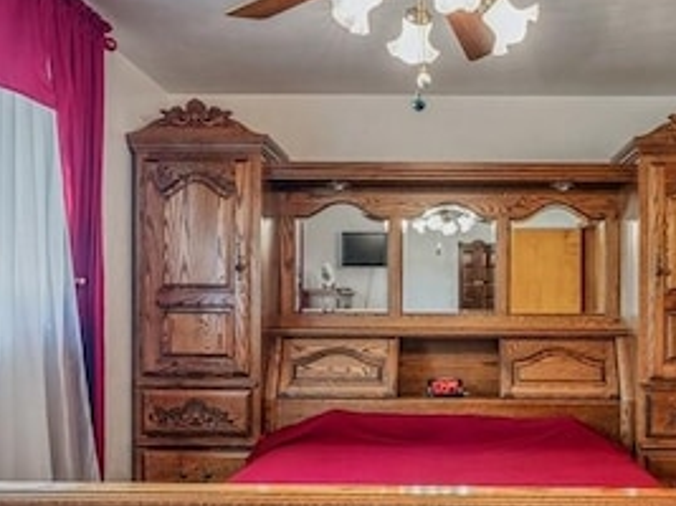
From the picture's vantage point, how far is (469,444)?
3172mm

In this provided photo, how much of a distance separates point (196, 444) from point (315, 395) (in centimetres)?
58

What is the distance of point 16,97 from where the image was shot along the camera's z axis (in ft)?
8.26

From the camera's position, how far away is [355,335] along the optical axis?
363 cm

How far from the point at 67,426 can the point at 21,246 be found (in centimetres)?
61

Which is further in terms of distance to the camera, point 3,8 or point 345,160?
point 345,160

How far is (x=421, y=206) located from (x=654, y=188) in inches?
45.1

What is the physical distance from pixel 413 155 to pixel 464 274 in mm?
681

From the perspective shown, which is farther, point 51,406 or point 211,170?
point 211,170

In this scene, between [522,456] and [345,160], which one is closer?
[522,456]

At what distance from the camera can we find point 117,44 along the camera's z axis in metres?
3.36

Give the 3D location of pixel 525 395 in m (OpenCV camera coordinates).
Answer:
(0.91, 0.69, 3.42)

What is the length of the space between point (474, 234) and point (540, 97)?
2.63 ft

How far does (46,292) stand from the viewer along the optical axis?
2540 millimetres

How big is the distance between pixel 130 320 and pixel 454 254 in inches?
62.1

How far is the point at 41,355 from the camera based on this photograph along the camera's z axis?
2.48m

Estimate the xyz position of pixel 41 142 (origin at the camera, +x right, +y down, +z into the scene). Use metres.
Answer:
(-0.94, -0.34, 2.62)

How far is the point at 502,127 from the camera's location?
383 centimetres

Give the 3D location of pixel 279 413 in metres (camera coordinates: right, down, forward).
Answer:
(-0.26, 0.77, 3.50)

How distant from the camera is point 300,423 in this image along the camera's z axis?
3437 mm

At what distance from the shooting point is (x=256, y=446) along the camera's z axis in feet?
10.8
